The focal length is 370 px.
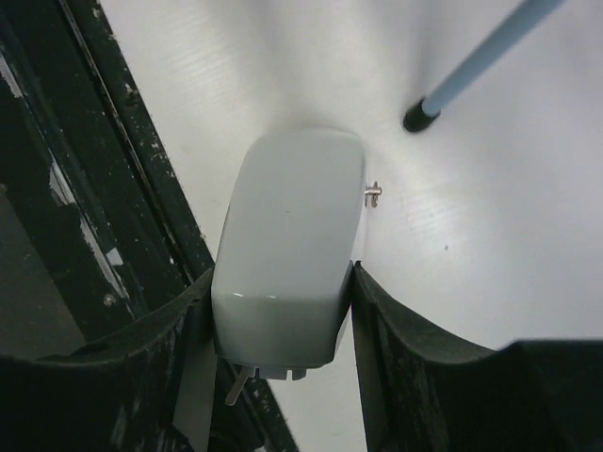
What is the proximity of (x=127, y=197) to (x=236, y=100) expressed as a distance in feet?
0.424

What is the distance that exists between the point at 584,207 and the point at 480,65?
0.159m

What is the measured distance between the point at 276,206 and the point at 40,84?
0.291 m

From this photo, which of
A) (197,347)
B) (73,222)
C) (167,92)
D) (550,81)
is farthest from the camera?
(73,222)

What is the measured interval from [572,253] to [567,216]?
0.031 meters

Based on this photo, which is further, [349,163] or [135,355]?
[349,163]

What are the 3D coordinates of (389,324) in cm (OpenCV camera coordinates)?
(2.1, 2.3, 9.0)

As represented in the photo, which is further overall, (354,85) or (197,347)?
(354,85)

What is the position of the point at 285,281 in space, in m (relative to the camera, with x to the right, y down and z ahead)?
(-0.006, 0.017, 0.119)

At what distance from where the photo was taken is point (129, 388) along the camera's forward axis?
0.215 feet

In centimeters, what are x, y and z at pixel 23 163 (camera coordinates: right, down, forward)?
(-24.8, -5.7, 32.2)

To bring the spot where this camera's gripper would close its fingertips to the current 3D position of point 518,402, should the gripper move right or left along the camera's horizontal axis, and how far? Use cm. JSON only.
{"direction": "right", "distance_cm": 3.0}

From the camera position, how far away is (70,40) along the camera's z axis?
0.299m

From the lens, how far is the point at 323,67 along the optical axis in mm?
277

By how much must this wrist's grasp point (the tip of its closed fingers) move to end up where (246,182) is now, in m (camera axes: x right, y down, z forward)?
(-0.017, -0.038, 0.001)

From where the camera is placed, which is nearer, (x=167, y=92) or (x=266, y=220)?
(x=266, y=220)

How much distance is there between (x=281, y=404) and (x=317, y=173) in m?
0.274

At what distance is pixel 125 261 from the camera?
1.101 feet

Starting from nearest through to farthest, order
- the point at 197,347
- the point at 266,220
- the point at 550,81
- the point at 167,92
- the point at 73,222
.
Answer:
the point at 197,347, the point at 266,220, the point at 550,81, the point at 167,92, the point at 73,222

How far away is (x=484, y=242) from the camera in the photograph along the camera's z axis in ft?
0.959

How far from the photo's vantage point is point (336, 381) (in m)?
0.336

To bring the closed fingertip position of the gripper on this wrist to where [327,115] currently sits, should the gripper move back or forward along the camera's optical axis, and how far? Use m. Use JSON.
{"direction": "forward", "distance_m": 0.136}

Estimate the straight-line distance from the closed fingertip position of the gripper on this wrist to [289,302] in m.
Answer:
0.035

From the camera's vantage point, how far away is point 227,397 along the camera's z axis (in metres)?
0.358

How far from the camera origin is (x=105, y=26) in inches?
11.65

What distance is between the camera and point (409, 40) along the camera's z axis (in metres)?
0.266

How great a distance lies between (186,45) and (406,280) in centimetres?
25.7
